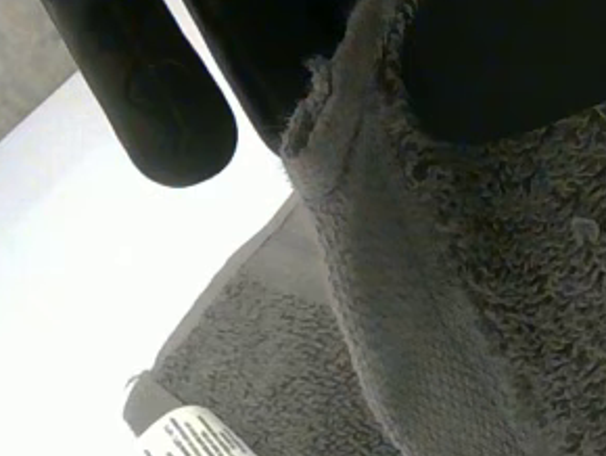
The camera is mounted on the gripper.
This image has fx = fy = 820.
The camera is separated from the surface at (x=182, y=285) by 34 cm.
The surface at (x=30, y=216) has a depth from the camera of 50 cm.
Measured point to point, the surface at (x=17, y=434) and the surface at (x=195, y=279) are 10 cm apart.
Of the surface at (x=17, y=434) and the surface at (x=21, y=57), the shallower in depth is the surface at (x=17, y=434).
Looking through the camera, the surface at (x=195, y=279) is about 34 cm away.
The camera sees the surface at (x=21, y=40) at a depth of 63 cm.
